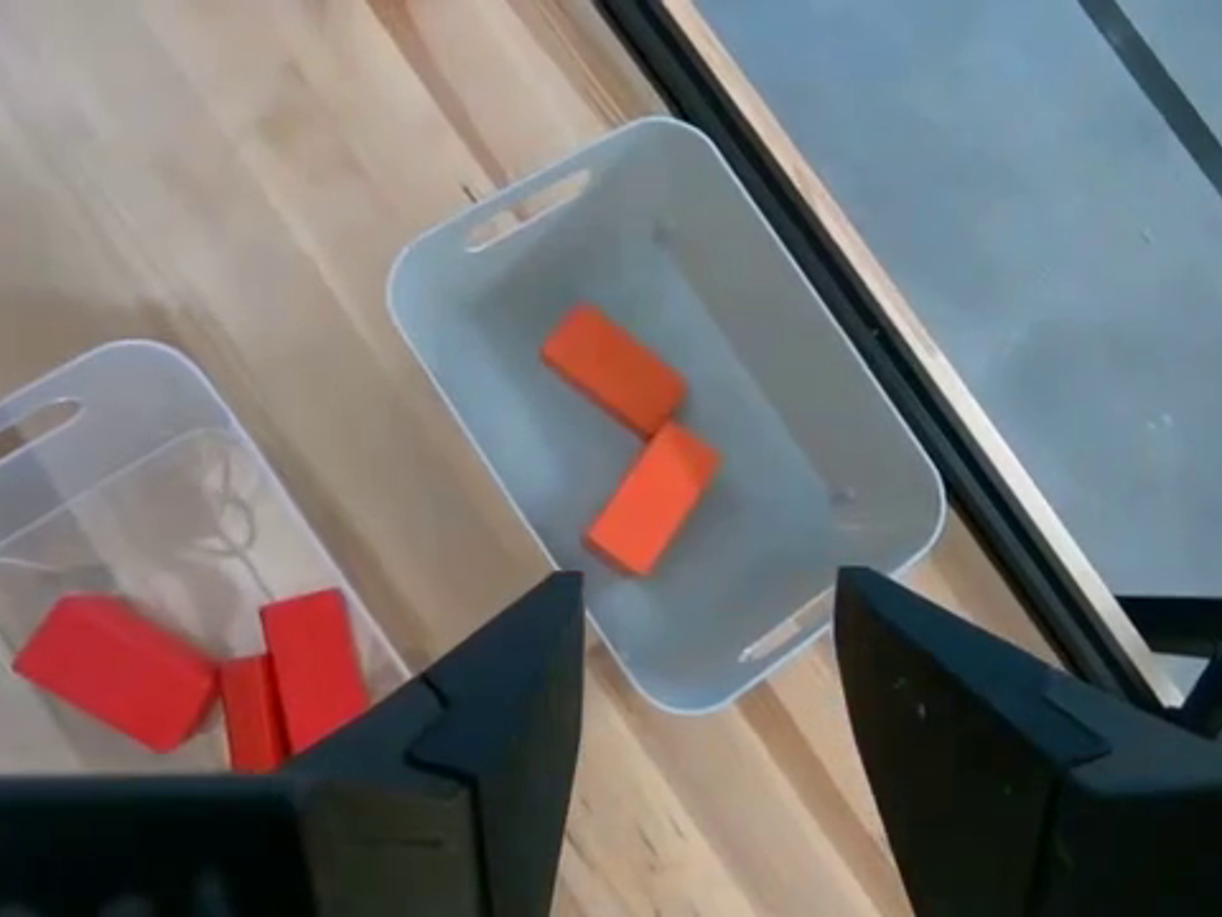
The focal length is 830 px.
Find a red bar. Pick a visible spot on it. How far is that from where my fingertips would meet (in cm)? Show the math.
Where the fingertips would meet: pixel (721, 601), depth ≈ 10.9 cm
Red bar: pixel (316, 678), depth ≈ 31.5 cm
Ahead = object depth - fingertip depth = 31.5 - 10.9 = 20.6 cm
Right of the fingertips ≈ -13.5 cm
Down from the fingertips ≈ 6.5 cm
Distance = √(ahead² + right² + down²) = √(20.6² + (-13.5)² + 6.5²) = 25.5 cm
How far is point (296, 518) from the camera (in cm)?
34.2
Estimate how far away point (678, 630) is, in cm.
36.3
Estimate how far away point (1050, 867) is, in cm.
6.0
